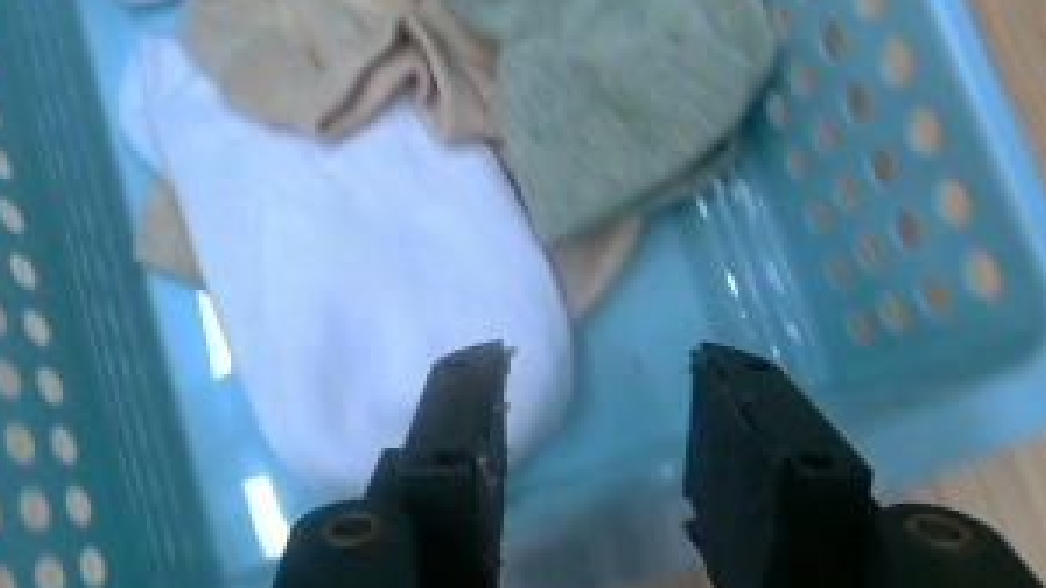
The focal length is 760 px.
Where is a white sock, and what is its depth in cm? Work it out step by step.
Location: (369, 250)
Endpoints: (215, 301), (499, 172)
Size in pixels = √((499 − 215)² + (301 − 172)²) = 312 px
Actual size ≈ 7.8 cm
Depth = focal length × actual size / size in pixels = 760 × 7.8 / 312 = 19.0 cm
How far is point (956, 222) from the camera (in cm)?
14.5
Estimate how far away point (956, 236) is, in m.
0.146
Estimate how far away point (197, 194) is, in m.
0.189
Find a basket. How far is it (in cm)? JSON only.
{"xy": [43, 484], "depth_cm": 16.9}
